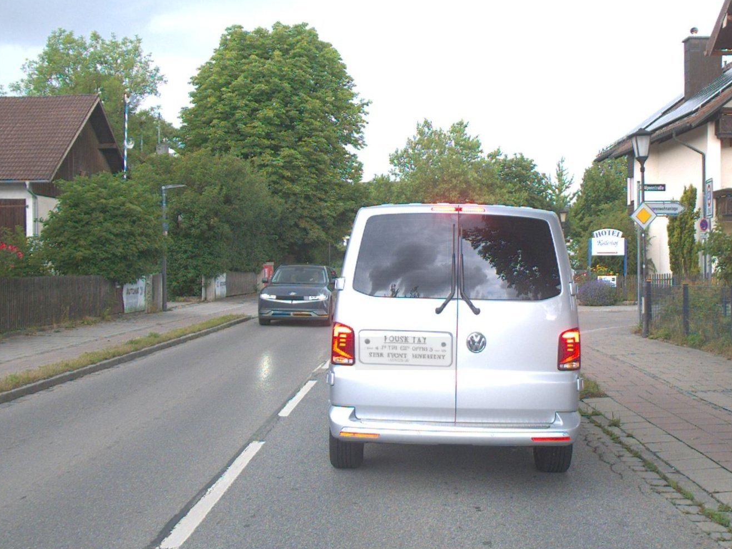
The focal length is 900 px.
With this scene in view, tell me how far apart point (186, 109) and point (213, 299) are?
17.0 m

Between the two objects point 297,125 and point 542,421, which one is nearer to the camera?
point 542,421

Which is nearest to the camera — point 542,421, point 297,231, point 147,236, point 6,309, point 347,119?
point 542,421

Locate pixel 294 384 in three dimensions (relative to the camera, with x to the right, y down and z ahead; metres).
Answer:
(-0.94, 1.39, 11.99)

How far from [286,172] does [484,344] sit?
4118 cm

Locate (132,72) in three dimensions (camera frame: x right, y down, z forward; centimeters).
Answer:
(-1165, -962, 4542)

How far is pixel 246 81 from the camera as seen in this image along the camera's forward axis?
47844 millimetres

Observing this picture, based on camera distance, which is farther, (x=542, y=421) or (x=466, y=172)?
(x=466, y=172)

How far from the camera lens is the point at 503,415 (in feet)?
19.9

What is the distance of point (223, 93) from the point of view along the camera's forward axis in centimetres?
4756

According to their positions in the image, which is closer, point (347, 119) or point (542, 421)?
point (542, 421)

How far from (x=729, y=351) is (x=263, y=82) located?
3771 cm

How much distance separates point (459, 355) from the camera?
603 centimetres

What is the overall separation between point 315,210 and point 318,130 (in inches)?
165

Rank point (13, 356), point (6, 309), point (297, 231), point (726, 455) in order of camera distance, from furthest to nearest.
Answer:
point (297, 231)
point (6, 309)
point (13, 356)
point (726, 455)

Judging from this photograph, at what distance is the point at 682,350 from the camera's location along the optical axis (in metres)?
15.0

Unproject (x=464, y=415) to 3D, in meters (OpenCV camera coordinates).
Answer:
(0.67, 0.91, 6.05)

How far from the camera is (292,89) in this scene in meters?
49.4

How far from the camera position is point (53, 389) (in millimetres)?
11496

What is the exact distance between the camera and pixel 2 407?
9990mm

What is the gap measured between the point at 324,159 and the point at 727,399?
3944 cm

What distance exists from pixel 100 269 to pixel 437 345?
1858 cm

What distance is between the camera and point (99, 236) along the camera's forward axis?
2312 centimetres
